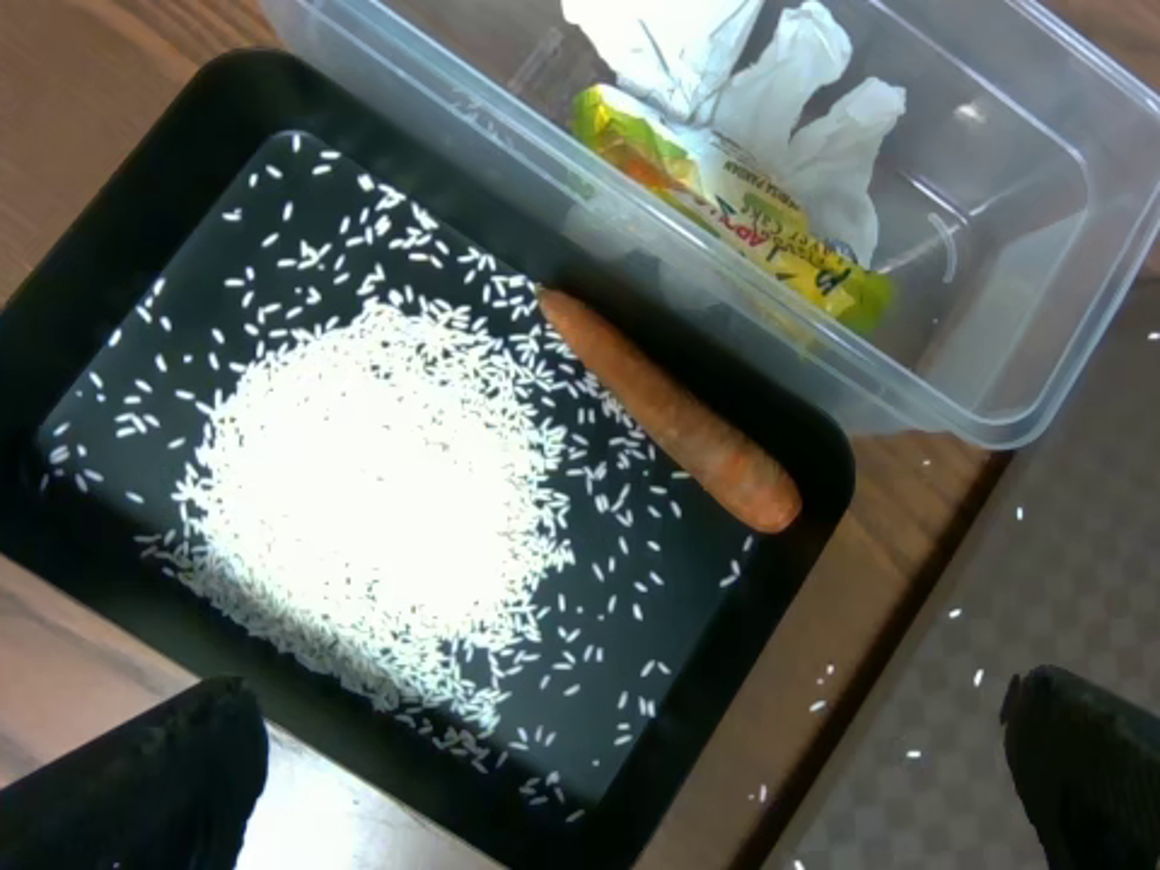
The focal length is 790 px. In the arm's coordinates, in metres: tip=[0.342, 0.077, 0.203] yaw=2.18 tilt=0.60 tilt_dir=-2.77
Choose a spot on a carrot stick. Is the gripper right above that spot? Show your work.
Carrot stick: pixel (716, 455)
Going straight down, the gripper lands at: (539, 592)
Offset right in the picture ≈ 0.064 m
Offset up in the picture ≈ 0.052 m
Picture right, in the arm's axes = (cos(yaw), sin(yaw)) = (cos(2.18), sin(2.18)) = (-0.572, 0.820)
Picture up, in the arm's axes = (-sin(yaw), cos(yaw)) = (-0.820, -0.572)
Move = offset right · picture right + offset up · picture up = 0.064 · (-0.572, 0.820) + 0.052 · (-0.820, -0.572) = (-0.079, 0.023) m
New position = tip + move = (0.342, 0.077) + (-0.079, 0.023) = (0.263, 0.100) m
Length of the move = √((-0.079)² + 0.023²) = 0.082 m
Lined up (within 0.02 m)? 0.082 ≥ 0.02, so no
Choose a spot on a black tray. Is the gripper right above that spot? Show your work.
Black tray: pixel (143, 238)
Going straight down, the gripper lands at: (539, 592)
Offset right in the picture ≈ -0.146 m
Offset up in the picture ≈ 0.128 m
Picture right, in the arm's axes = (cos(yaw), sin(yaw)) = (cos(2.18), sin(2.18)) = (-0.572, 0.820)
Picture up, in the arm's axes = (-sin(yaw), cos(yaw)) = (-0.820, -0.572)
Move = offset right · picture right + offset up · picture up = -0.146 · (-0.572, 0.820) + 0.128 · (-0.820, -0.572) = (-0.021, -0.193) m
New position = tip + move = (0.342, 0.077) + (-0.021, -0.193) = (0.321, -0.116) m
Length of the move = √((-0.021)² + (-0.193)²) = 0.194 m
Lined up (within 0.02 m)? 0.194 ≥ 0.02, so no
